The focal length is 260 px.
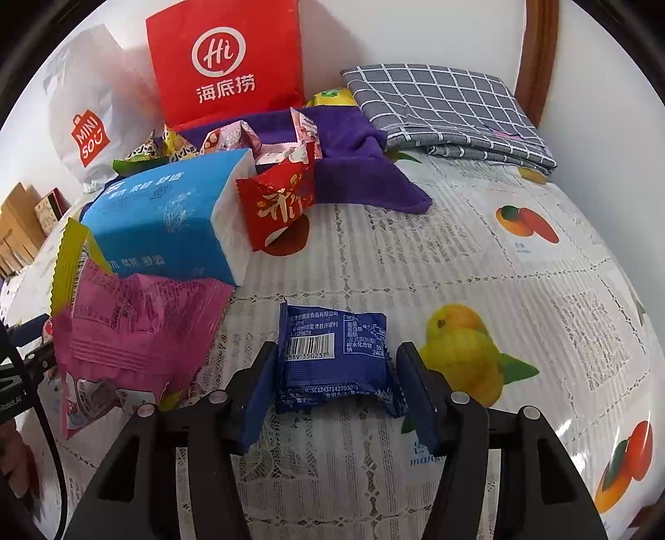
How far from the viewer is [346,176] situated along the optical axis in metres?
0.184

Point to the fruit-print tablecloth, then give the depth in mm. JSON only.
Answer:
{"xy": [520, 270], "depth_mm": 155}

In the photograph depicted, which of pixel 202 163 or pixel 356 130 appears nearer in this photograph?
pixel 202 163

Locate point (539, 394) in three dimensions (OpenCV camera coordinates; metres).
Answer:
(0.111, 0.062, 0.098)

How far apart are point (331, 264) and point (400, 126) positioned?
20.7 centimetres

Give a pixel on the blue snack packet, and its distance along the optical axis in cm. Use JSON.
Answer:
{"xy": [337, 357], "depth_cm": 10.5}

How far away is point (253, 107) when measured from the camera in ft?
0.982

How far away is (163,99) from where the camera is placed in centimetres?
25.3

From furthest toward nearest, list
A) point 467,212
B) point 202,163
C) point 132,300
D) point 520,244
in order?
point 467,212, point 520,244, point 202,163, point 132,300

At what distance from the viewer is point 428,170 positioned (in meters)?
0.245

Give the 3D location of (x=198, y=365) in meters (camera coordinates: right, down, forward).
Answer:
(-0.073, 0.043, 0.115)

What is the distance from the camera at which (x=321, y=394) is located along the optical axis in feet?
0.316

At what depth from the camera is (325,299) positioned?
14.5cm

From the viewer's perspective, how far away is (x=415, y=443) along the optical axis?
0.092 m

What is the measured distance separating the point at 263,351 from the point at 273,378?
12 millimetres

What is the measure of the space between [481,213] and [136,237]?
261 millimetres

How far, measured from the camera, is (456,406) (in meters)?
0.067

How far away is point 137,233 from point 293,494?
156 millimetres

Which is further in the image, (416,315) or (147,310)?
(416,315)
